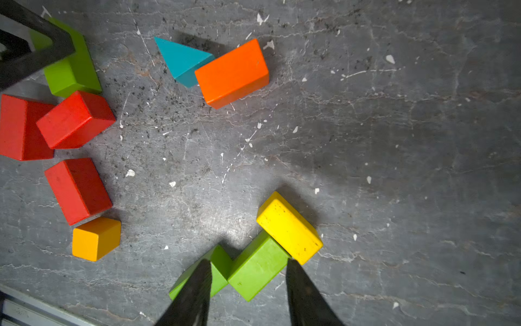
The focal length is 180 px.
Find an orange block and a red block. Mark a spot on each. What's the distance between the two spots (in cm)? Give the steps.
Orange block: pixel (236, 74), depth ≈ 15.5 cm
Red block: pixel (78, 119), depth ≈ 17.7 cm
Gap in the image plane ≈ 15.8 cm
Depth gap = 17.7 - 15.5 = 2.2 cm
Total distance = sqrt(gap in the image plane^2 + depth gap^2) = sqrt(15.8^2 + 2.2^2) = 16.0 cm
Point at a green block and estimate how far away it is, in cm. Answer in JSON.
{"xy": [71, 75], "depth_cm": 17.3}
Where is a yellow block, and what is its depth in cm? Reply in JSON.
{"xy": [96, 235], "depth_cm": 18.8}
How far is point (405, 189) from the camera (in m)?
0.177
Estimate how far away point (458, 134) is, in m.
0.167
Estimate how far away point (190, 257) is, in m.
0.211
